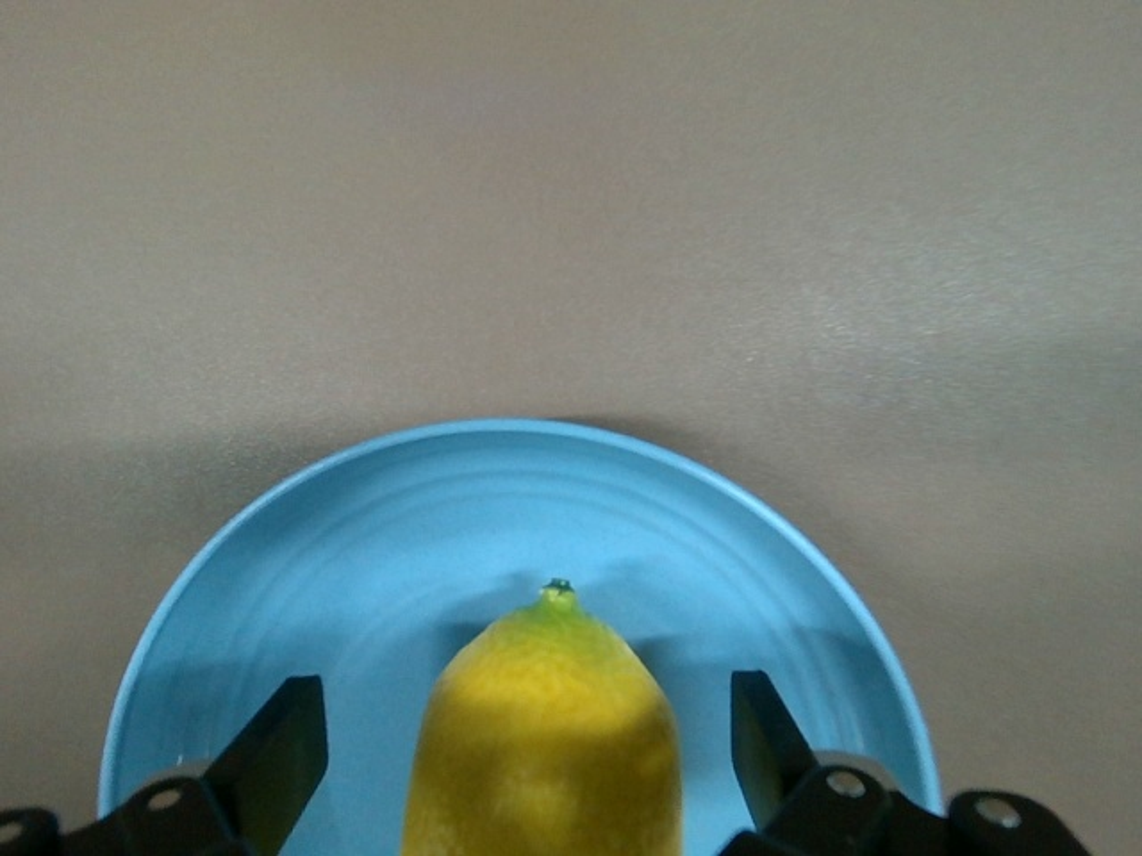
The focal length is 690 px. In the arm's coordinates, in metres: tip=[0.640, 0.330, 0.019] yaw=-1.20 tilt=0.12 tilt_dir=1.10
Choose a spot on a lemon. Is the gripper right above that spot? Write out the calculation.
Lemon: at (545, 740)
Where the gripper would land: (529, 682)
Offset right in the image ~ 0.008 m
Offset up in the image ~ 0.003 m
Image right, in the arm's axes = (cos(yaw), sin(yaw)) = (cos(-1.20), sin(-1.20)) = (0.362, -0.932)
Image up, in the arm's axes = (-sin(yaw), cos(yaw)) = (0.932, 0.362)
Move = offset right * image right + offset up * image up = 0.008 * (0.362, -0.932) + 0.003 * (0.932, 0.362) = (0.006, -0.006) m
New position = tip + move = (0.640, 0.330) + (0.006, -0.006) = (0.646, 0.324) m
Length of the move = sqrt(0.006**2 + (-0.006)**2) = 0.008 m
Lined up (within 0.02 m)? 0.008 < 0.02, so yes
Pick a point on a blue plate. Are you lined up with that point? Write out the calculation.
Blue plate: at (266, 569)
Where the gripper would land: (529, 682)
Offset right in the image ~ -0.065 m
Offset up in the image ~ 0.026 m
Image right, in the arm's axes = (cos(yaw), sin(yaw)) = (cos(-1.20), sin(-1.20)) = (0.362, -0.932)
Image up, in the arm's axes = (-sin(yaw), cos(yaw)) = (0.932, 0.362)
Move = offset right * image right + offset up * image up = -0.065 * (0.362, -0.932) + 0.026 * (0.932, 0.362) = (0.001, 0.070) m
New position = tip + move = (0.640, 0.330) + (0.001, 0.070) = (0.641, 0.400) m
Length of the move = sqrt(0.001**2 + 0.070**2) = 0.070 m
Lined up (within 0.02 m)? 0.070 >= 0.02, so no
